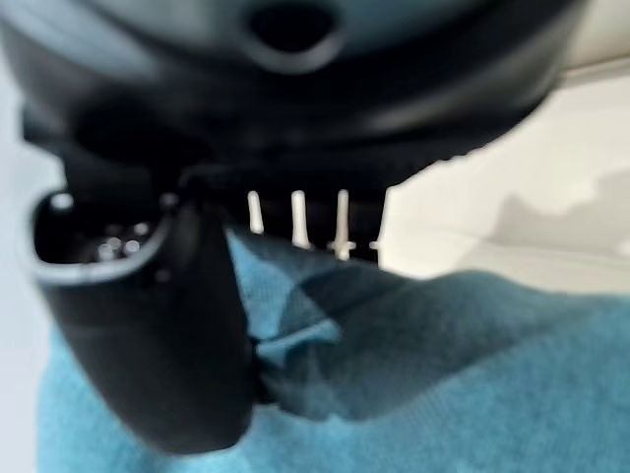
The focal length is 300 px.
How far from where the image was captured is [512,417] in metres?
0.087

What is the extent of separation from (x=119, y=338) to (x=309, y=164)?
0.058m

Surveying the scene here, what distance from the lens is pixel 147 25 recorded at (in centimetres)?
4.1

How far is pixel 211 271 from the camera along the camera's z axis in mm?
73

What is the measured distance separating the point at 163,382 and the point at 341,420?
55 mm

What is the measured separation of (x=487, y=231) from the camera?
323 millimetres

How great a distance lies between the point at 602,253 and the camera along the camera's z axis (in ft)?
0.763

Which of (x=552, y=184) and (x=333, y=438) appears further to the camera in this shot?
(x=552, y=184)

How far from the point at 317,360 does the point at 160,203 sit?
68 mm

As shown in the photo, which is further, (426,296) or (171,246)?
(426,296)

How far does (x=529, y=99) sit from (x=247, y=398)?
111 mm

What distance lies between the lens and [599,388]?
0.287 ft

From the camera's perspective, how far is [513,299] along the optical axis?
10.9cm

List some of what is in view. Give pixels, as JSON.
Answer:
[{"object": "cushion", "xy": [443, 365]}]

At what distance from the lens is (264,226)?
128mm

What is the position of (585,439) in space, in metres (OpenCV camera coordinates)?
(0.075, 0.053, 0.080)

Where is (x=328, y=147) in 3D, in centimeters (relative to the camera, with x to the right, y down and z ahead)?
(0.3, -2.3, 6.7)

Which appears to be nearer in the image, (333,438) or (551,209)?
(333,438)
